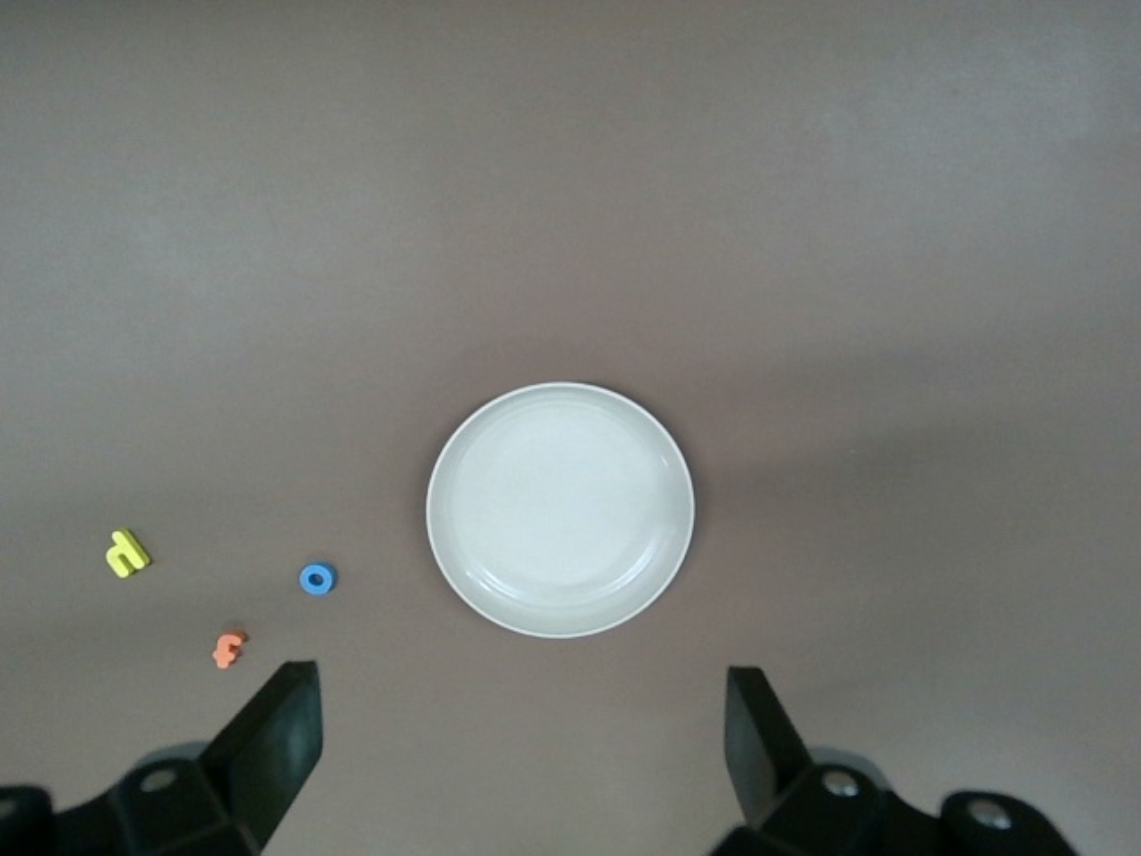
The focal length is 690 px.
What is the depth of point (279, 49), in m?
0.459
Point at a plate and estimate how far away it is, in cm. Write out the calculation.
Location: (560, 491)
Endpoints: (426, 510), (694, 510)
Size in pixels = 694 - 426 = 268 px
Real size: about 19.9 cm
Distance = focal length * real size / size in pixels = 690 * 19.9 / 268 = 51.2 cm
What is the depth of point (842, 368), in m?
0.520
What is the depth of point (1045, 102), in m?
0.485
